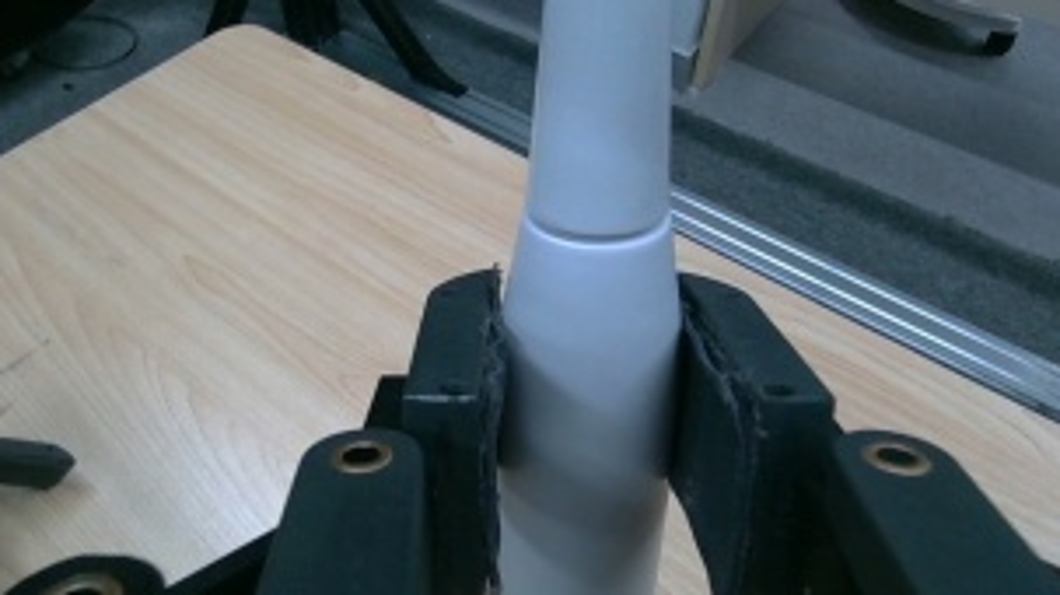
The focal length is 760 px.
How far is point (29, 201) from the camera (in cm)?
44.8
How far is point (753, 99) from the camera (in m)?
1.47
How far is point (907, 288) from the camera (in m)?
1.19
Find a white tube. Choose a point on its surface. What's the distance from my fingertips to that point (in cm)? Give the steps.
Where the fingertips would meet: at (576, 330), depth ≈ 11.2 cm
White tube: at (592, 285), depth ≈ 8.3 cm
Forward = object depth - fingertip depth = 8.3 - 11.2 = -2.9 cm
Right of the fingertips ≈ -0.1 cm
Down from the fingertips ≈ -0.7 cm
Distance = √(forward² + right² + down²) = √((-2.9)² + (-0.1)² + (-0.7)²) = 3.0 cm
